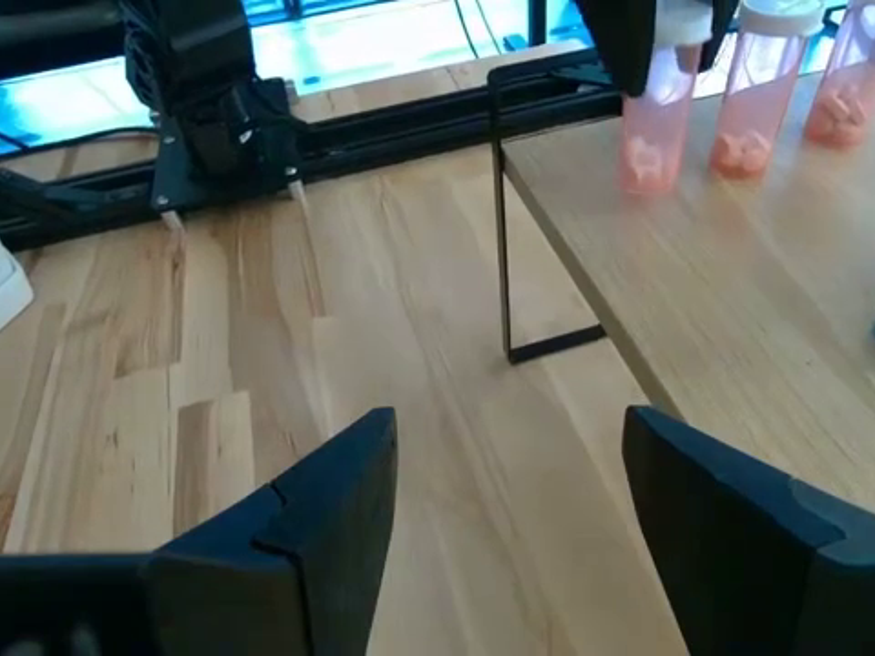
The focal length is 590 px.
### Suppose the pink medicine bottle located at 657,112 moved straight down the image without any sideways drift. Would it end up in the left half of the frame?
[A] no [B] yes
A

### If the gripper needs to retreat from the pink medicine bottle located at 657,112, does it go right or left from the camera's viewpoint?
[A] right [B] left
B

